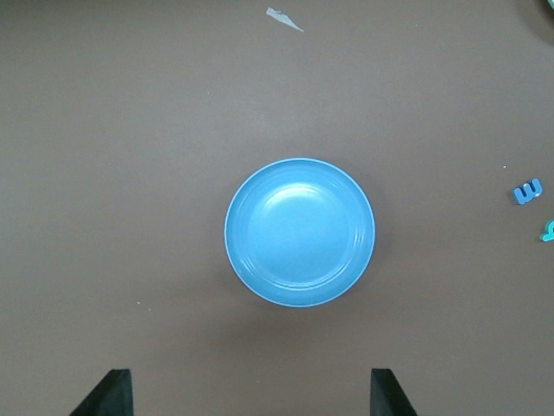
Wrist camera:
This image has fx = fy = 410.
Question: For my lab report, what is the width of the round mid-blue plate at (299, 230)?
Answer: 197 mm

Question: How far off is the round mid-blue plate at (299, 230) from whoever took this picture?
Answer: 551 mm

